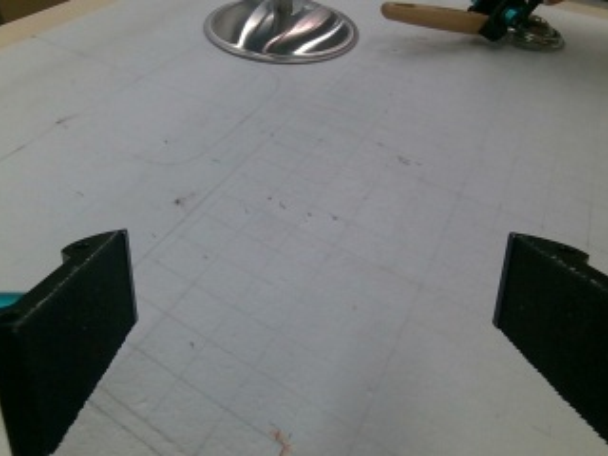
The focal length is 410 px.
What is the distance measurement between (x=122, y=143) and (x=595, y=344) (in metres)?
0.266

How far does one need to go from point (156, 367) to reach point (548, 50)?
1.518 ft

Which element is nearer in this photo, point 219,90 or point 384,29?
point 219,90

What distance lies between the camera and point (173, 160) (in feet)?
0.846

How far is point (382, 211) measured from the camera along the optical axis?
0.810 ft

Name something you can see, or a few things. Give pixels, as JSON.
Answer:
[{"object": "held handle", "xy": [432, 18]}]

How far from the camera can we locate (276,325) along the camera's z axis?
0.623 ft

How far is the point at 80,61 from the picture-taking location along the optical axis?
32.9cm

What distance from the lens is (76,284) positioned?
0.069 metres

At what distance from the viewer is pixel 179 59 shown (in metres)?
0.344

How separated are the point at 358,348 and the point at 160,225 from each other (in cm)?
12.2

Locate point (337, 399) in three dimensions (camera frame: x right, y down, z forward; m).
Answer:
(0.013, 0.071, 0.171)

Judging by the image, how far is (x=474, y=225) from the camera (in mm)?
247

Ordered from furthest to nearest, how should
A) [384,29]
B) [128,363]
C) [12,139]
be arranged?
[384,29] > [12,139] > [128,363]

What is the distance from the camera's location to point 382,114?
316 mm

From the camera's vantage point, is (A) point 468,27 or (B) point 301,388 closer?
(B) point 301,388

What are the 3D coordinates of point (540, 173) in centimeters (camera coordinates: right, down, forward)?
(15.8, -3.6, 28.7)

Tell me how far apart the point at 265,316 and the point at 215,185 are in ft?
0.307
